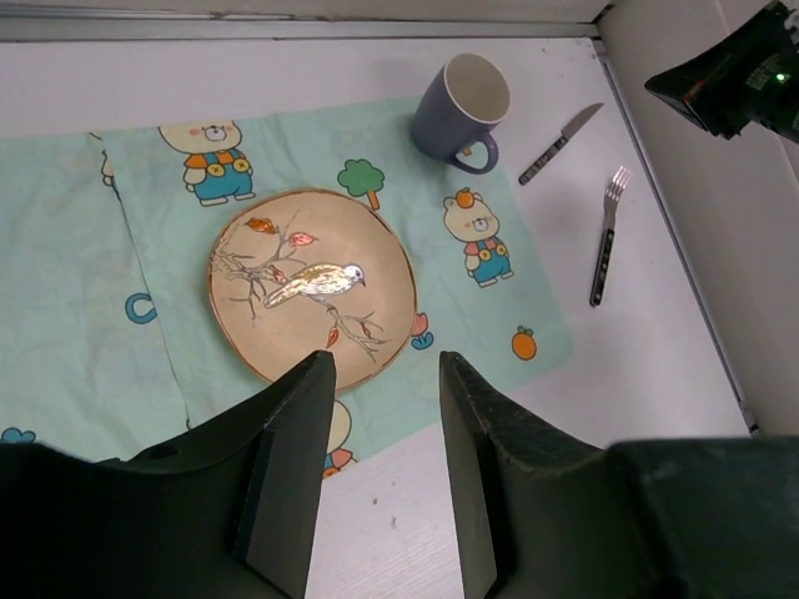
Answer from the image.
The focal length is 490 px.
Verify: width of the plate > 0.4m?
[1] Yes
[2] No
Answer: [2] No
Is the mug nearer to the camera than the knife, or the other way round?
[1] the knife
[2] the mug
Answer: [2] the mug
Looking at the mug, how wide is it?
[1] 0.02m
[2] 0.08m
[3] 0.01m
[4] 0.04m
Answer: [2] 0.08m
